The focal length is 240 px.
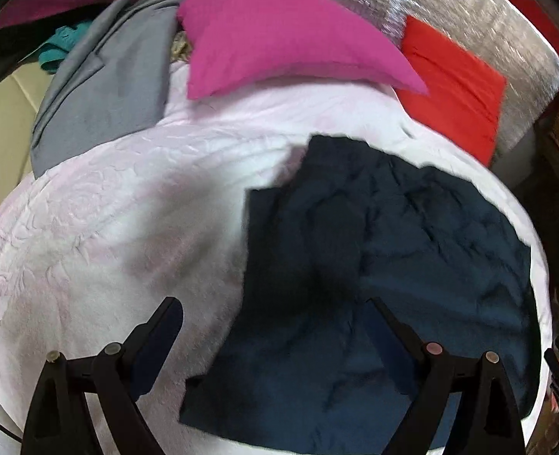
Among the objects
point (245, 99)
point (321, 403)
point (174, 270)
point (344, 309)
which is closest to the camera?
point (321, 403)

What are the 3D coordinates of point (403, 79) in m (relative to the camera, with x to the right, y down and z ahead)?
(0.205, -0.242, 0.290)

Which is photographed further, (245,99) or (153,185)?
(245,99)

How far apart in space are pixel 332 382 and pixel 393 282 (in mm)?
83

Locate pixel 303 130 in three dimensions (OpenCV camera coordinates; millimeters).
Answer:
(38, -150, 344)

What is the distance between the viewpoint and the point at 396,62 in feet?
0.897

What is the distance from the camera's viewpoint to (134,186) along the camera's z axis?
239mm

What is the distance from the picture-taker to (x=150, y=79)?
28.3 cm

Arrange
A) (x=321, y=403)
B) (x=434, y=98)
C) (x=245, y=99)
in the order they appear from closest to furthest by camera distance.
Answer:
1. (x=321, y=403)
2. (x=245, y=99)
3. (x=434, y=98)

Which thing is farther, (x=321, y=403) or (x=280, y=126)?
(x=280, y=126)

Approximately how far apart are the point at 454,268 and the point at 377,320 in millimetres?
118

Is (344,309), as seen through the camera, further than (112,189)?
No

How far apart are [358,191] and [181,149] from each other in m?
0.230

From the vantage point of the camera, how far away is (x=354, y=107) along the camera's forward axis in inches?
13.43

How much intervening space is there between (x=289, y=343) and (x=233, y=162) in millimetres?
211

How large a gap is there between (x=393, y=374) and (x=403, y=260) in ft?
0.353

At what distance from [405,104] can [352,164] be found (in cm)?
43.4

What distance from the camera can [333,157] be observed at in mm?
222

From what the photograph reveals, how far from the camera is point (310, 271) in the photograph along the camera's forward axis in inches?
6.38

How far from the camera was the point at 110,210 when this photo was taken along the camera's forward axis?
0.216 meters

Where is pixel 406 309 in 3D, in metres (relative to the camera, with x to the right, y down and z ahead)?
(0.093, 0.058, 0.147)

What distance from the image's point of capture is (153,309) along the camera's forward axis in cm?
17.6

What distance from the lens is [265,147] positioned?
0.970ft
